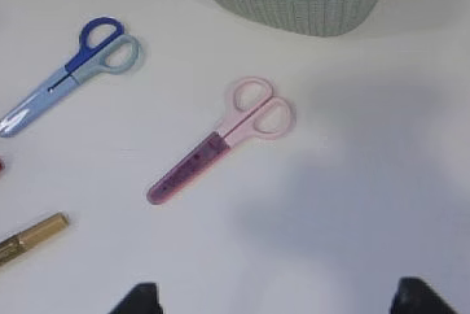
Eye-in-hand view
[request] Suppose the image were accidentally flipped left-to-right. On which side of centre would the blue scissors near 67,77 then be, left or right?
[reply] right
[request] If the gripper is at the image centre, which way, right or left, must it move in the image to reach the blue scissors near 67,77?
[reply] left
